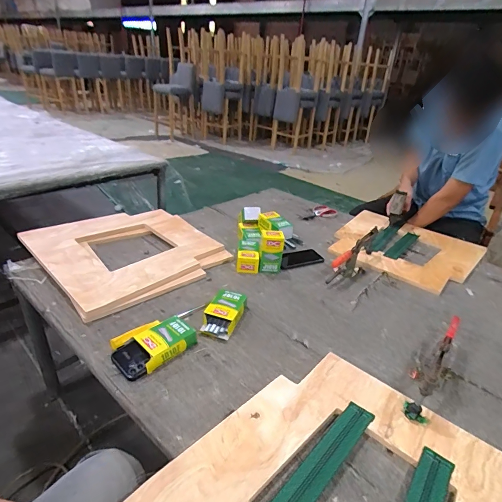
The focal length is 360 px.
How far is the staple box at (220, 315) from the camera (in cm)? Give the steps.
Endpoints: (231, 291), (215, 338)
Physical size ≈ 12.2 cm
Apparent size = √((231 - 215)² + (338 - 291)²) = 50 px
Depth = focal length × physical size / apparent size = 360 × 12.2 / 50 = 87.8 cm
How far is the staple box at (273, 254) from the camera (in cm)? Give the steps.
Endpoints: (273, 230), (270, 273)
Physical size ≈ 13.2 cm
Apparent size = √((273 - 270)² + (273 - 230)²) = 43 px
Depth = focal length × physical size / apparent size = 360 × 13.2 / 43 = 110.5 cm
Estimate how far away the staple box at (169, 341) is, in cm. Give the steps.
Endpoints: (145, 365), (196, 332)
Physical size ≈ 13.2 cm
Apparent size = √((196 - 145)² + (365 - 332)²) = 61 px
Depth = focal length × physical size / apparent size = 360 × 13.2 / 61 = 77.9 cm
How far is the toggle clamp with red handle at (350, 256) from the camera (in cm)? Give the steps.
Endpoints: (376, 226), (326, 284)
Physical size ≈ 24.3 cm
Apparent size = √((376 - 326)² + (284 - 226)²) = 77 px
Depth = focal length × physical size / apparent size = 360 × 24.3 / 77 = 113.6 cm
